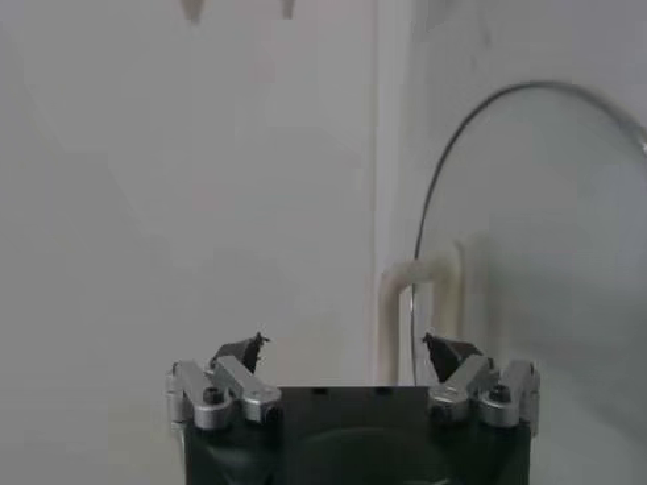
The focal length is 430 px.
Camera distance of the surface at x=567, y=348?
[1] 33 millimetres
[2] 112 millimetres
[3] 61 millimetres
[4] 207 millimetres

[4] 207 millimetres

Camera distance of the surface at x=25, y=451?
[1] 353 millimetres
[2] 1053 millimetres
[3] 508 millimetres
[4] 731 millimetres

[3] 508 millimetres

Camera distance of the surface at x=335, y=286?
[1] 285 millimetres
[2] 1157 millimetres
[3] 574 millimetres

[3] 574 millimetres

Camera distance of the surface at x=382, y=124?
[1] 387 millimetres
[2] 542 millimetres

[2] 542 millimetres

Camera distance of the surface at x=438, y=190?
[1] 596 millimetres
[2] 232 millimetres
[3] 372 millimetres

[3] 372 millimetres

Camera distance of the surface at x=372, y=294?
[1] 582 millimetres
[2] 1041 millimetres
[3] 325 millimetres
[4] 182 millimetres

[1] 582 millimetres

